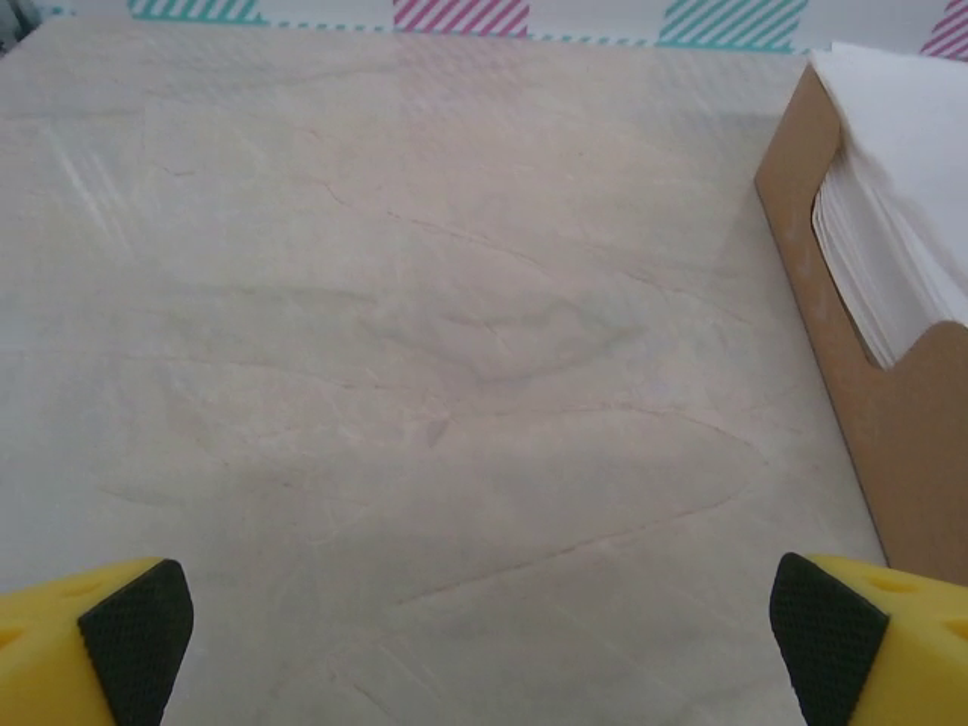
The cardboard napkin box seen at (847, 348) right of the gripper? Write 1 for yes and 0 for no.
1

How far must you still advance to be level with the cardboard napkin box seen at (847, 348) (mm)?
102 mm

